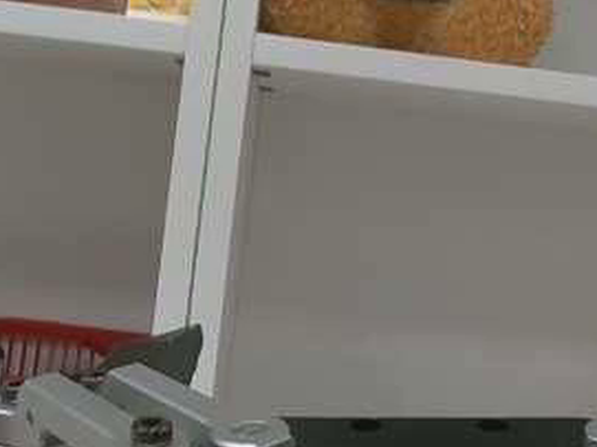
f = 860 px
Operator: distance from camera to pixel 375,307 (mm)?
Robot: About 753mm
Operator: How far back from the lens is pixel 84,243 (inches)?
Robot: About 29.1in
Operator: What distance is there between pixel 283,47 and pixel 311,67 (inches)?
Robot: About 0.8in
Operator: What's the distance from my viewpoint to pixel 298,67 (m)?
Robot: About 0.499m
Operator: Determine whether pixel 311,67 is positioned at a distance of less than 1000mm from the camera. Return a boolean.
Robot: True
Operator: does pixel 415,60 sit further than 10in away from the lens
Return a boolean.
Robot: True
